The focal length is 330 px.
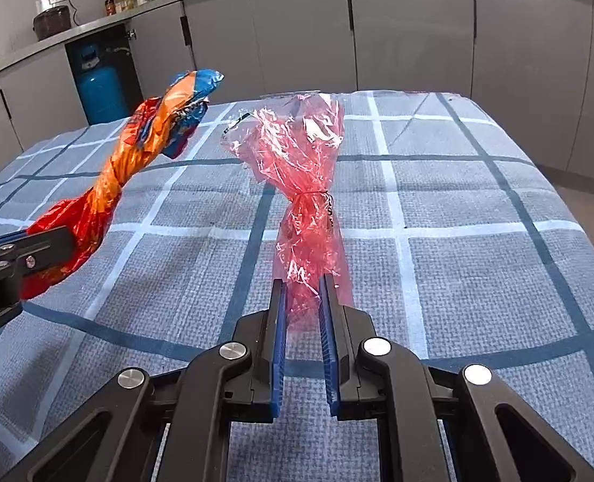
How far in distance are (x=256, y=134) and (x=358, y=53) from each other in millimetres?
1089

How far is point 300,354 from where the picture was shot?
0.168 metres

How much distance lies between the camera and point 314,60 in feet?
3.673

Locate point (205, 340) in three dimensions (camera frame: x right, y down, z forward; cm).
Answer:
(-5.2, 5.8, 17.9)

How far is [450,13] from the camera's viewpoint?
77.5cm

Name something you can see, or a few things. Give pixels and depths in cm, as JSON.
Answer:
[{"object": "pink wrapper", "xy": [308, 196], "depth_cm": 14.0}]

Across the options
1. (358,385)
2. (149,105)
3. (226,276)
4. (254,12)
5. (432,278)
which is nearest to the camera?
(358,385)

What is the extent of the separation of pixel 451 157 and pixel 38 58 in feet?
5.479

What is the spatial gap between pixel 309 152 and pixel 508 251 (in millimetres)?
157

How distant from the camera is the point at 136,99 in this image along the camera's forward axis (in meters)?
1.684

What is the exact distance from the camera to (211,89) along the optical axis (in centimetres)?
17.1

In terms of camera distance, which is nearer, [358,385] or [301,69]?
[358,385]

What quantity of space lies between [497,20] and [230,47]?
1.071m

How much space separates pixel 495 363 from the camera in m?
0.141

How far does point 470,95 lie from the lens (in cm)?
93.4

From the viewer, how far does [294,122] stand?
15.1 cm

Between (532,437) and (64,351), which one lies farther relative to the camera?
(64,351)

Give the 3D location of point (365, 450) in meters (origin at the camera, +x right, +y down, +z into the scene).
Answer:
(0.029, 0.094, 0.123)
